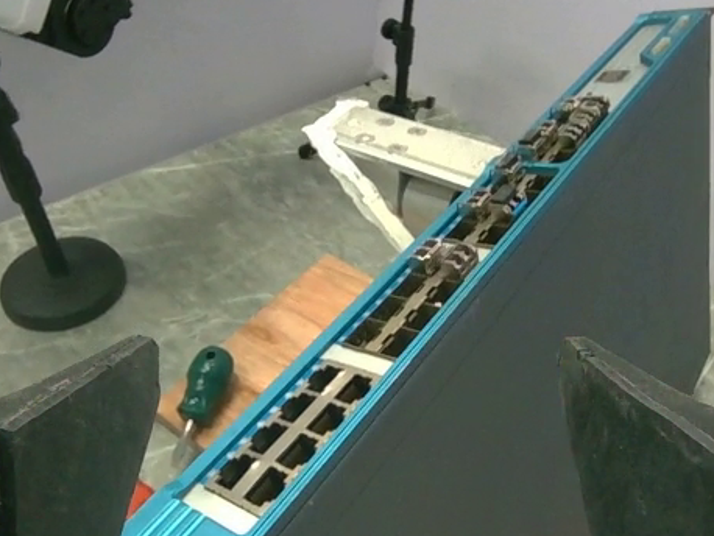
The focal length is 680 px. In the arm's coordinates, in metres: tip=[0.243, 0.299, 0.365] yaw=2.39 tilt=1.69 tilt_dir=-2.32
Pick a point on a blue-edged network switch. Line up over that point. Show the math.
Blue-edged network switch: at (371, 519)
Where the gripper would land: (351, 514)
Offset right in the image ≈ 0.007 m
Offset up in the image ≈ 0.005 m
Image right, in the arm's axes = (cos(yaw), sin(yaw)) = (cos(2.39), sin(2.39)) = (-0.731, 0.683)
Image up, in the arm's axes = (-sin(yaw), cos(yaw)) = (-0.683, -0.731)
Move = offset right × image right + offset up × image up = 0.007 × (-0.731, 0.683) + 0.005 × (-0.683, -0.731) = (-0.009, 0.001) m
New position = tip + move = (0.243, 0.299) + (-0.009, 0.001) = (0.234, 0.300) m
Length of the move = √((-0.009)² + 0.001²) = 0.009 m
Already lined up (within 0.02 m)? 0.009 < 0.02, so yes
